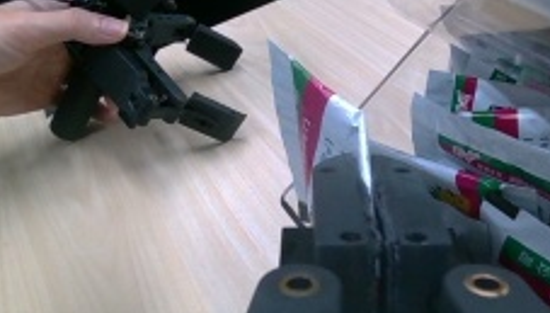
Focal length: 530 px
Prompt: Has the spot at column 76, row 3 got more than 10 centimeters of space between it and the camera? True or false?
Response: true

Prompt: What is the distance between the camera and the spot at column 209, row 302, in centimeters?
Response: 26.9

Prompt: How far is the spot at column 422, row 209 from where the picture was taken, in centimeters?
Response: 8.5

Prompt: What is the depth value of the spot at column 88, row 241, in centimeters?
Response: 32.5

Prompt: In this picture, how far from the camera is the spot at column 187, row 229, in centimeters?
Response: 31.2

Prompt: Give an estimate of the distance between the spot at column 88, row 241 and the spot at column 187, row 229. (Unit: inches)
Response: 2.5

